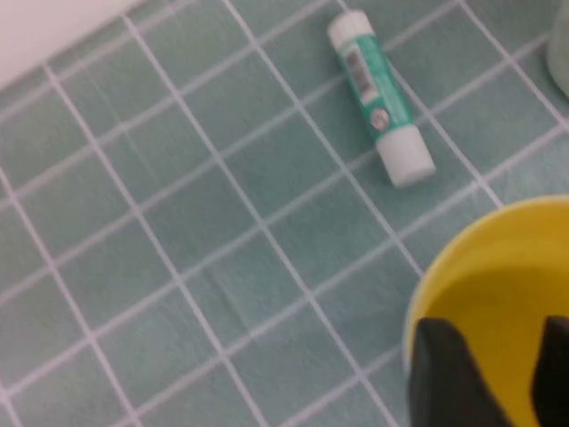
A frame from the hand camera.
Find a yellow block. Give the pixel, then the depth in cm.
Not found.
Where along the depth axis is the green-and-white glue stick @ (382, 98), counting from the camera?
27.1 cm.
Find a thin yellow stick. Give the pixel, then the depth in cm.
No thin yellow stick in this image.
